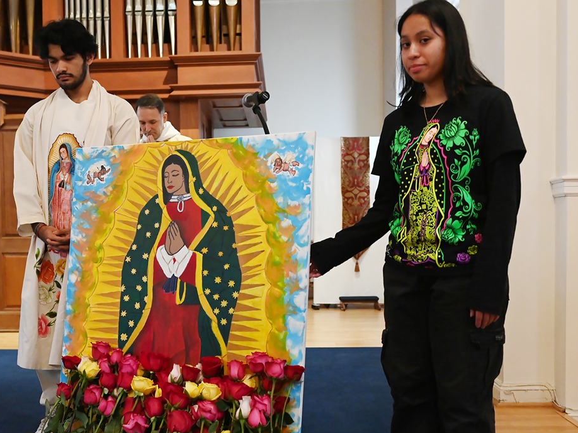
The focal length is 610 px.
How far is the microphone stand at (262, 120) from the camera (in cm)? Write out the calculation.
Edge pixels: (254, 105), (267, 134)
Physical size across the line of sight ~ 12.4 cm
Apparent size = sqrt((267 - 254)**2 + (134 - 105)**2) = 32 px
Depth = focal length * physical size / apparent size = 610 * 12.4 / 32 = 236.4 cm
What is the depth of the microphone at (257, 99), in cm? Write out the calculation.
Edge pixels: (241, 102), (269, 96)
Physical size across the line of sight ~ 11.0 cm
Apparent size = sqrt((269 - 241)**2 + (102 - 96)**2) = 29 px
Depth = focal length * physical size / apparent size = 610 * 11.0 / 29 = 231.4 cm
